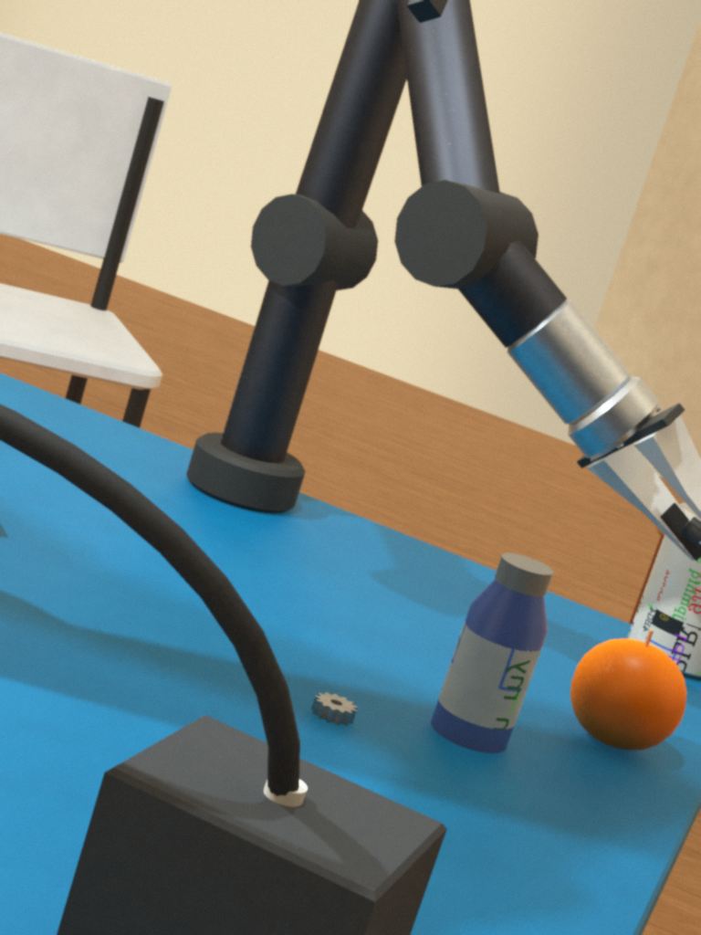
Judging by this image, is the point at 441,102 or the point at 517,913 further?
the point at 441,102

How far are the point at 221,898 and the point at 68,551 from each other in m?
0.545

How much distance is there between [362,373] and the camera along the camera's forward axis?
5717mm

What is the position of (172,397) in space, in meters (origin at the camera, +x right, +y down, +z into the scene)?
(-0.468, -0.183, 4.533)

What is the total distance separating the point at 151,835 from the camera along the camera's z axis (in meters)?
0.555

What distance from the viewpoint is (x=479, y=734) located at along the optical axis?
95.4 cm

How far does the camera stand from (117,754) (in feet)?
2.669

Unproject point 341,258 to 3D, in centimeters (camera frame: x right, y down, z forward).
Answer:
(-0.6, -15.1, 125.1)

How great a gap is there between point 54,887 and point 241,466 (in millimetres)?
615

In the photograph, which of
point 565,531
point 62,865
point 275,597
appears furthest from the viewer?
point 565,531

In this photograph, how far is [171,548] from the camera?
540 millimetres

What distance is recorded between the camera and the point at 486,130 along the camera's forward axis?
1122 mm

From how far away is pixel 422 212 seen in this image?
1.079m

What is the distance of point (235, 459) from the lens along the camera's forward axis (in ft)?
4.180

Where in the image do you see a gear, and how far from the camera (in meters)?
(334, 709), 0.931 meters

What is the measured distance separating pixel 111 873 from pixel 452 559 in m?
0.782

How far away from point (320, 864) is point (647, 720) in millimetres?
497

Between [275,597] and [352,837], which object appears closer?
[352,837]
